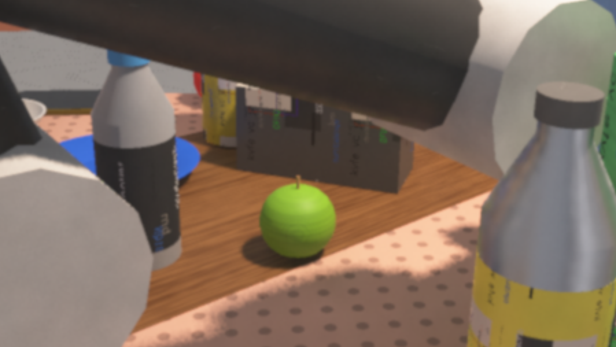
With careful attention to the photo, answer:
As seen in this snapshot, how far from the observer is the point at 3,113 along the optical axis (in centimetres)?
33.0

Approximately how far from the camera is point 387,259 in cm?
63.7

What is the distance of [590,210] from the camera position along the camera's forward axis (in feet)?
1.157

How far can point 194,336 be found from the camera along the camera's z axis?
0.542 metres

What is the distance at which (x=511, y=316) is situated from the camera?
374mm

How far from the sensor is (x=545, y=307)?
1.192 feet

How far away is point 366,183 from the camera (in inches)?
29.73

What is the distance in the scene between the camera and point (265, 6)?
13.49 inches
